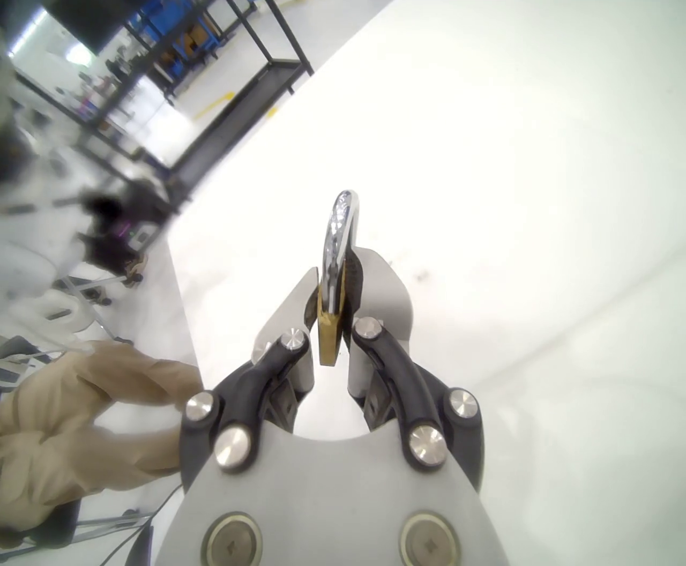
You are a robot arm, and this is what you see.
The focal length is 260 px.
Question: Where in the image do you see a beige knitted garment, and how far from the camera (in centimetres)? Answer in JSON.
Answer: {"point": null, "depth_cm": null}

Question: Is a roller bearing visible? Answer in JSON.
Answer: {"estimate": false}

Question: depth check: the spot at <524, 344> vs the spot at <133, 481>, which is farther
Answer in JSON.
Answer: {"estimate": "spot at <133, 481>"}

